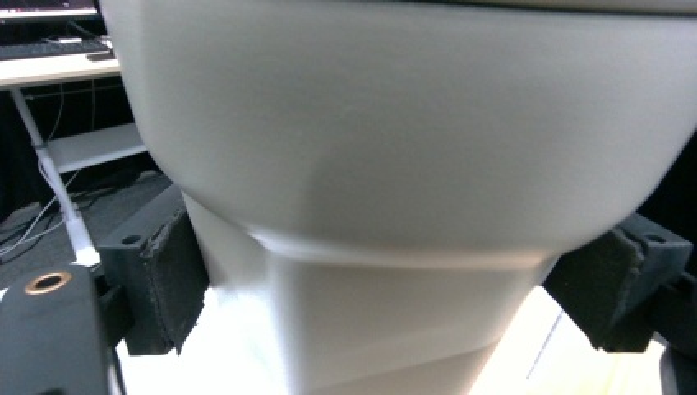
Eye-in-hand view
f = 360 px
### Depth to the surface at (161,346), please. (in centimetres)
7.8 cm

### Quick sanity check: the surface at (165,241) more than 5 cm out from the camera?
Yes

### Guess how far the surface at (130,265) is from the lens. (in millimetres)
70 mm

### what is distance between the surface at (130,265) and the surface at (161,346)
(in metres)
0.020 m

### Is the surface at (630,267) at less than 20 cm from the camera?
Yes

